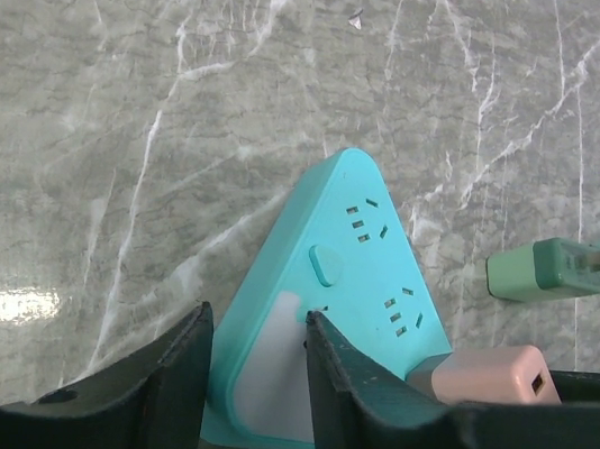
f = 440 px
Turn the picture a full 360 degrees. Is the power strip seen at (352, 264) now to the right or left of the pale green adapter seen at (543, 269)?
left
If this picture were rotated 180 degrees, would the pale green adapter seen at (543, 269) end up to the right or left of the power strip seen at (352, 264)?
left
